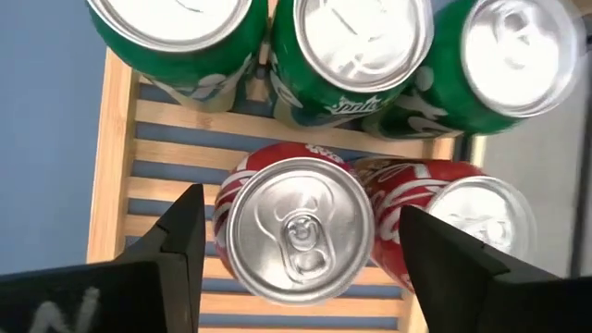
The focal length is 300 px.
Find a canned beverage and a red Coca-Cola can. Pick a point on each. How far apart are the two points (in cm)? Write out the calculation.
Canned beverage: at (294, 217), depth ≈ 9.3 cm
Red Coca-Cola can: at (438, 185), depth ≈ 10.8 cm
Difference across the image ≈ 5.3 cm
Depth difference = 10.8 - 9.3 = 1.5 cm
Total distance = √(difference across the image² + depth difference²) = √(5.3² + 1.5²) = 5.5 cm
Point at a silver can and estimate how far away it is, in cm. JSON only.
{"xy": [350, 45], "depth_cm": 9.6}
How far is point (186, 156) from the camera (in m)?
0.20
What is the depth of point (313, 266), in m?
0.10
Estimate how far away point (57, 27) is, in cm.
19.6
